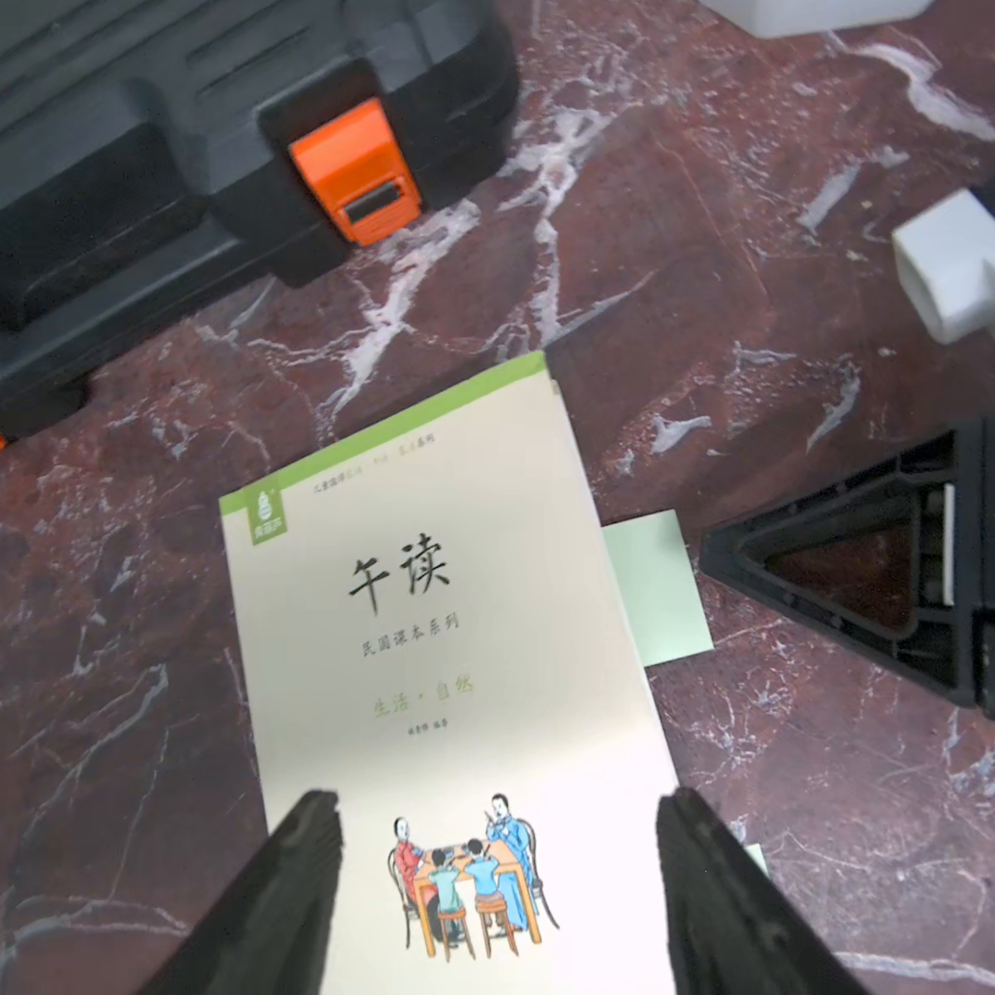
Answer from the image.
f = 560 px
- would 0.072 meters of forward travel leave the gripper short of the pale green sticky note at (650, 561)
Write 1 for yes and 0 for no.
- 1
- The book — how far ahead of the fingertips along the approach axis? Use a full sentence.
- The axial distance from the jaws to the book is 0.106 meters.
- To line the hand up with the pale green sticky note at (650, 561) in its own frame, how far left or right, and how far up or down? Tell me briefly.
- It's 0.061 meters right and 0.033 meters down.
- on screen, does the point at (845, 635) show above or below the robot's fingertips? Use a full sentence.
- In the frame, the point at (845, 635) is above the robot's fingertips.
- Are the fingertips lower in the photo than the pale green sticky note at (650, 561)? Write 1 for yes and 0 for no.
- 1.
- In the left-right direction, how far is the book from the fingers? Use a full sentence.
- Taken left-right from the claw, the book is located 0.020 meters left.
